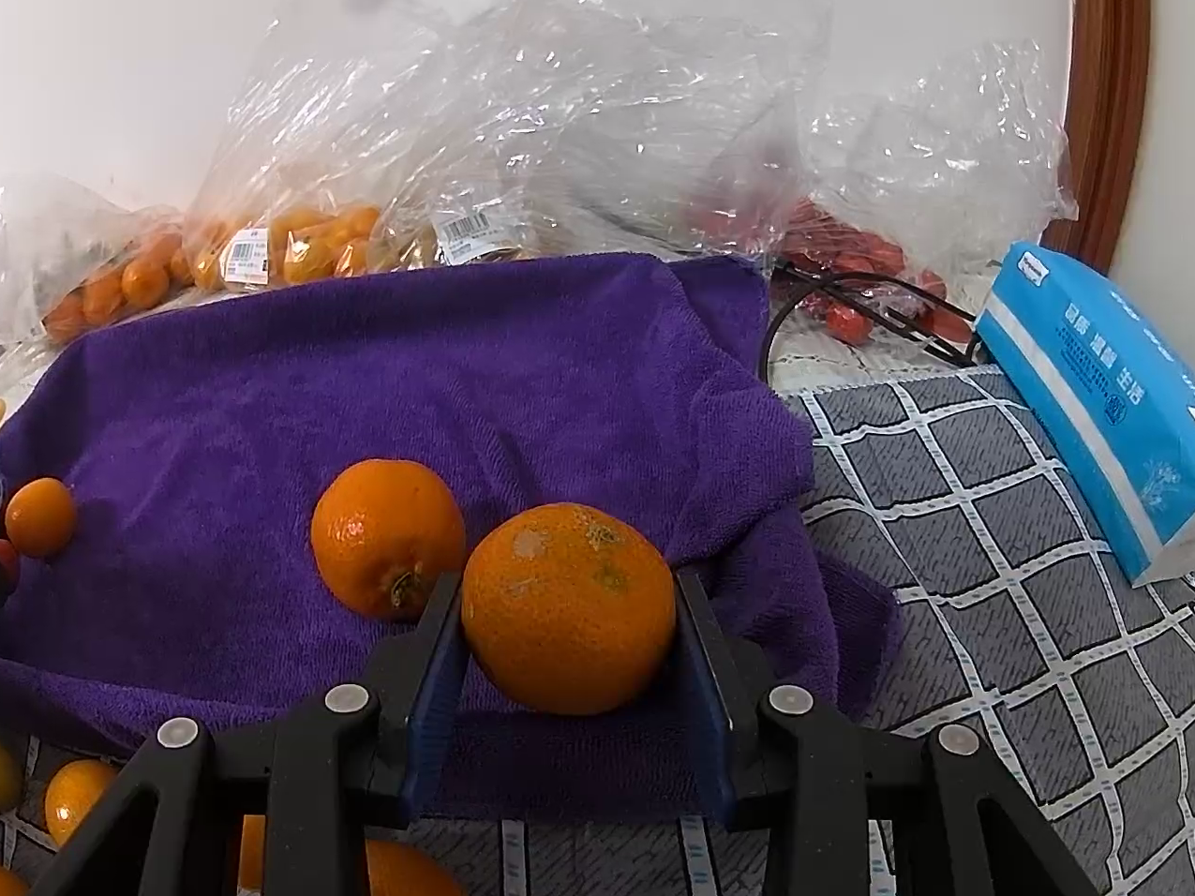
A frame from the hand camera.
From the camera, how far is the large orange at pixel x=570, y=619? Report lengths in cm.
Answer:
9.2 centimetres
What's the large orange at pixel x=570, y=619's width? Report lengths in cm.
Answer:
3.8 centimetres
